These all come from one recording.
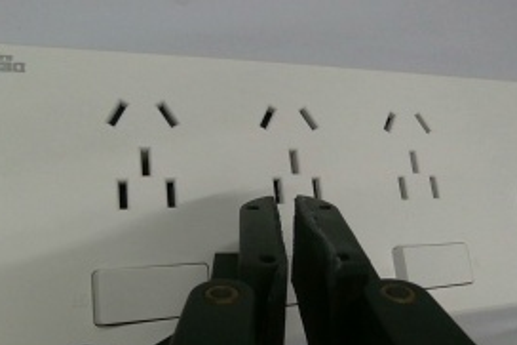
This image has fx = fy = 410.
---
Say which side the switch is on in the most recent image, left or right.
Right.
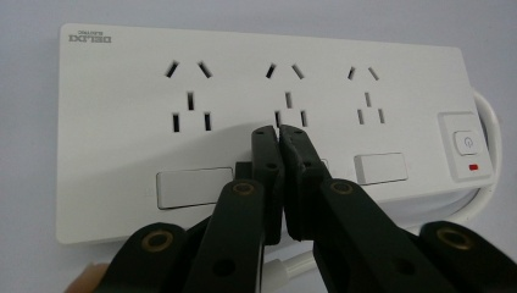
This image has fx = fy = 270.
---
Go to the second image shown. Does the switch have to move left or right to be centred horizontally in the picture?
Left.
